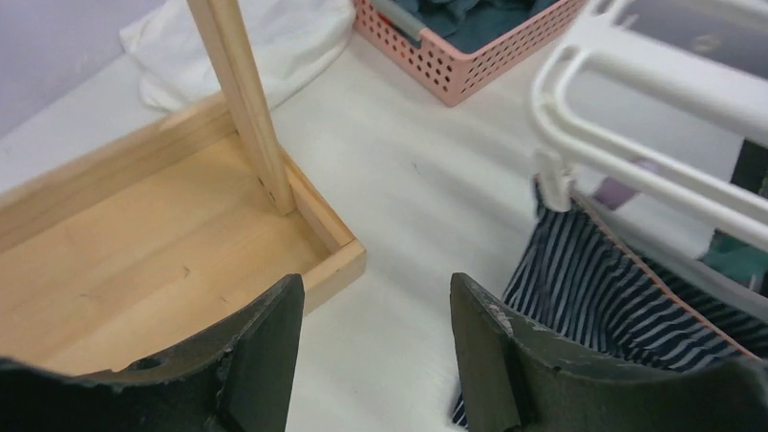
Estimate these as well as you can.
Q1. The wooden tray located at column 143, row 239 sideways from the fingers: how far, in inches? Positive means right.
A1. -9

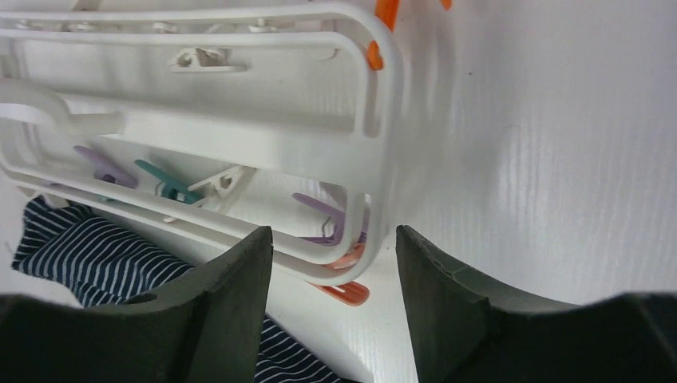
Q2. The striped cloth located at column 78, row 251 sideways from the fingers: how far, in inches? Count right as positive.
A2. -8

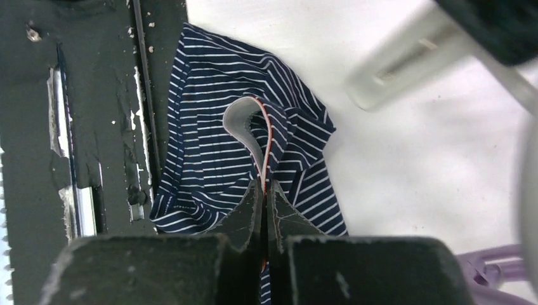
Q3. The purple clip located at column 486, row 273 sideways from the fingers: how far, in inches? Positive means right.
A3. 7

